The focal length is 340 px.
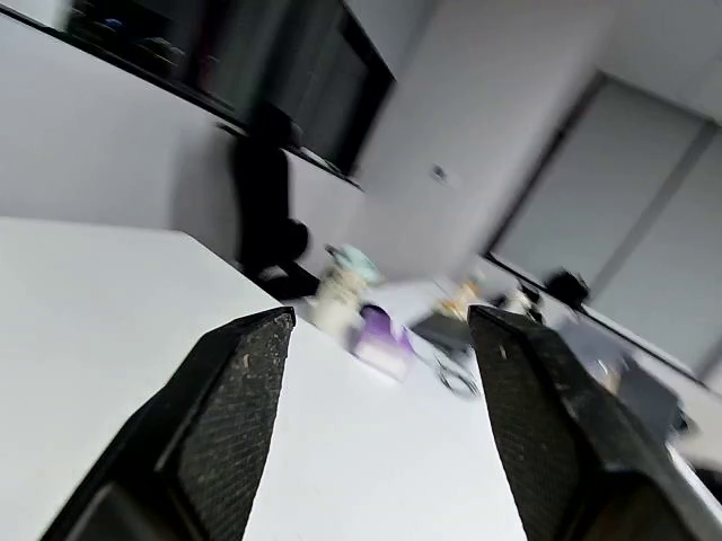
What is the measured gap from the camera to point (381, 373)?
0.61 meters

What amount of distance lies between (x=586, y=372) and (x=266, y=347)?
6.8cm

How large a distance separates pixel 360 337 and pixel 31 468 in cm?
43.8

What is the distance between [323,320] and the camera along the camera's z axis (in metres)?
0.62

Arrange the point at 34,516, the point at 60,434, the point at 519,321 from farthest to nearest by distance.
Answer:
the point at 60,434
the point at 34,516
the point at 519,321

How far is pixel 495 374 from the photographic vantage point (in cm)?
8.3

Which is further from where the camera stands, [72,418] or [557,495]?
[72,418]

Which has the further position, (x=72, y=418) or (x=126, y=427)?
(x=72, y=418)

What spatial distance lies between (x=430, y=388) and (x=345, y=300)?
0.781ft

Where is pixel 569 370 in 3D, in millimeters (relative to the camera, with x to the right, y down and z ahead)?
(36, 14, 63)

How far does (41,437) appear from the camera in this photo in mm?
246

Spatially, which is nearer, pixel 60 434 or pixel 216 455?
pixel 216 455

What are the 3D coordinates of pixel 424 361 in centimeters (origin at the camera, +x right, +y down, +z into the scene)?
(11.6, 15.1, 76.1)

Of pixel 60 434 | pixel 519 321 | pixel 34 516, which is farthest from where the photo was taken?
pixel 60 434

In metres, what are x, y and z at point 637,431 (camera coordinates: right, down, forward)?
(0.041, 0.021, 0.053)

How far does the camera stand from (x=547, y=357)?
0.07m

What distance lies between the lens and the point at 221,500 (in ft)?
0.20

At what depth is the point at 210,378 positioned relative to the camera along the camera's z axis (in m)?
0.06

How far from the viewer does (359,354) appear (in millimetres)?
607

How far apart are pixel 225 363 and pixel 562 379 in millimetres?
62

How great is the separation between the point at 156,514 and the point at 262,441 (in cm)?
3.0

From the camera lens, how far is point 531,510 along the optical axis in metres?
0.07
